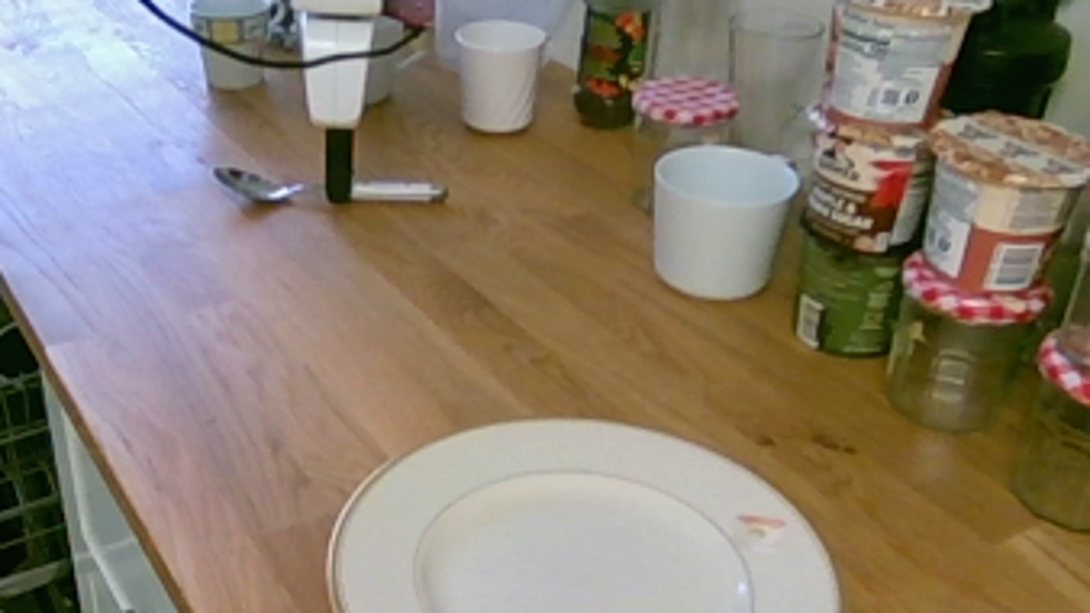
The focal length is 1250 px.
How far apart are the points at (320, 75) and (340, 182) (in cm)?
14.9
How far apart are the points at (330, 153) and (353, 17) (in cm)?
14.5
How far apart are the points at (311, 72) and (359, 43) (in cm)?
4.0
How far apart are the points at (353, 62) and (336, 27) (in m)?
0.027
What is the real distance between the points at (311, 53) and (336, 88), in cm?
3.0
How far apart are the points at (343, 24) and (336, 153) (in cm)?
14.4
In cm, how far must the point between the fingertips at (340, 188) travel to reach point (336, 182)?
1.6
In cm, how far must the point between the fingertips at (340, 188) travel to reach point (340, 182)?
1.6
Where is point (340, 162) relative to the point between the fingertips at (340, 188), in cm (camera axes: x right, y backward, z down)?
0.1, 2.9, -1.7
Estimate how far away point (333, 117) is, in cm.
89.6
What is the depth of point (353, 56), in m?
0.875
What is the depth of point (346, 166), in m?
1.008
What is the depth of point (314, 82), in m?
0.883
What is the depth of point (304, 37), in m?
0.873
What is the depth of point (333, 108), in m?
0.891
